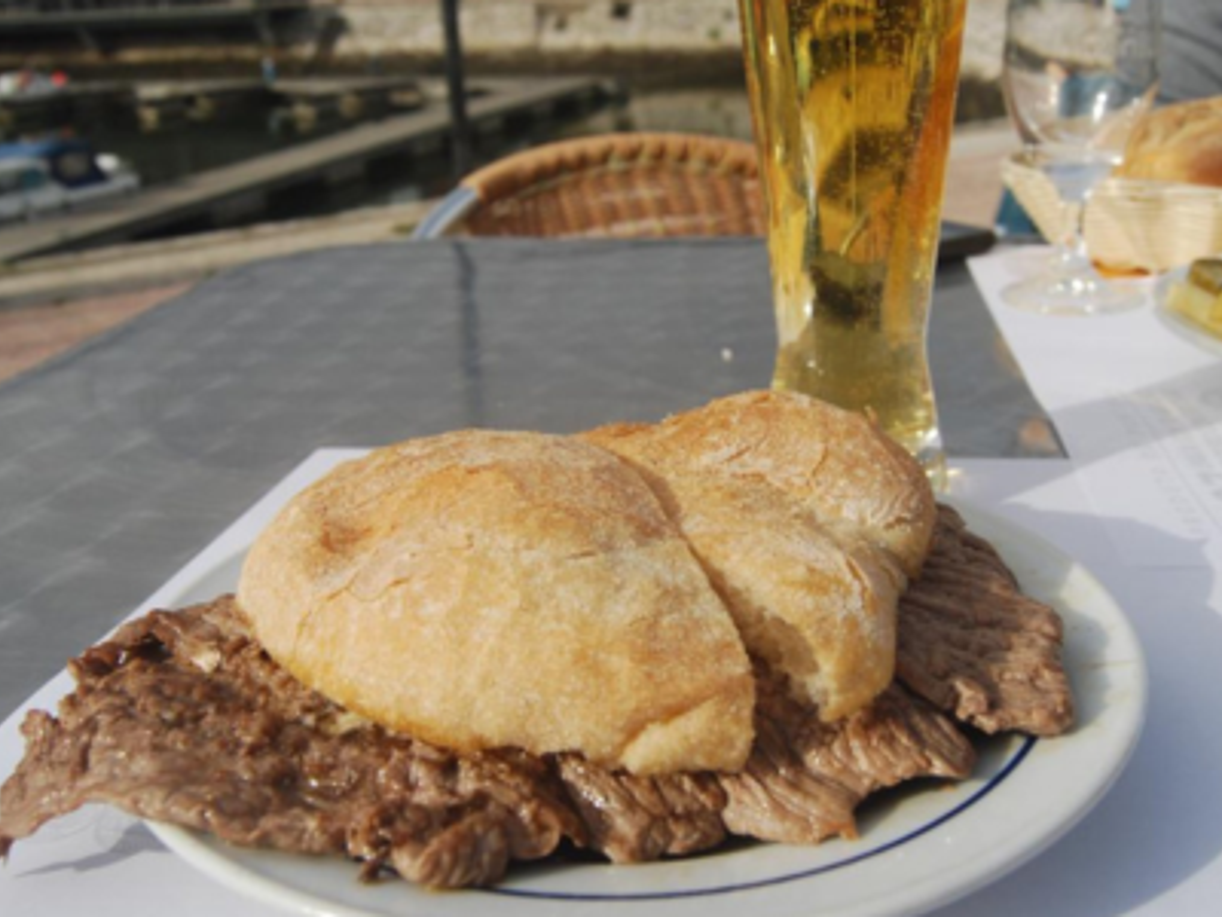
The grilled steak slice at (496, 811) sits 39.4 cm from the camera.
The camera is separated from the sandwich on plate by 40.4 cm.
Between the spot at (548, 218) and the spot at (279, 774), the one lying at greater depth is the spot at (548, 218).
A straight line from the grilled steak slice at (496, 811) to the crusty bread roll at (600, 582) would be 5.7 cm long.
